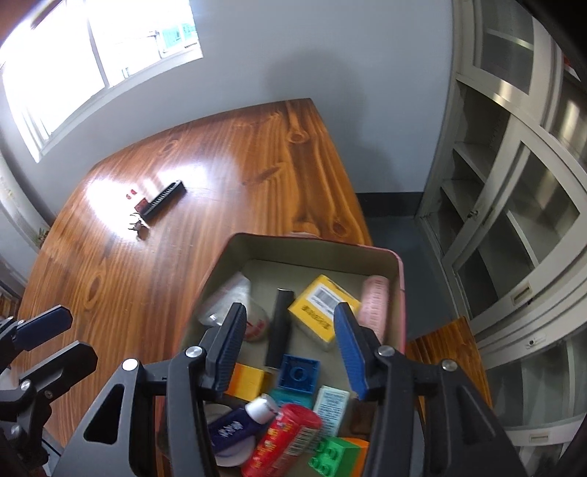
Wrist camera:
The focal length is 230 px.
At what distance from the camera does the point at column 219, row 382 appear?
6.4 cm
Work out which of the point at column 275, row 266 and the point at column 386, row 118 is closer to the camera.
the point at column 275, row 266
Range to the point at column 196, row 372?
6.5 cm
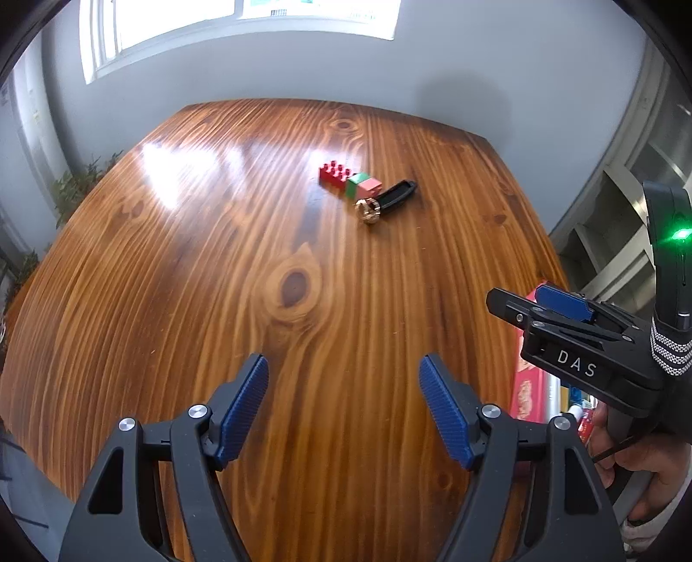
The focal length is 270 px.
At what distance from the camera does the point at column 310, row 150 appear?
44.7 cm
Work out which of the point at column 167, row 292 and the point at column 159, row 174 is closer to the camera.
the point at column 167, row 292
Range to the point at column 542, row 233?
41.8 cm
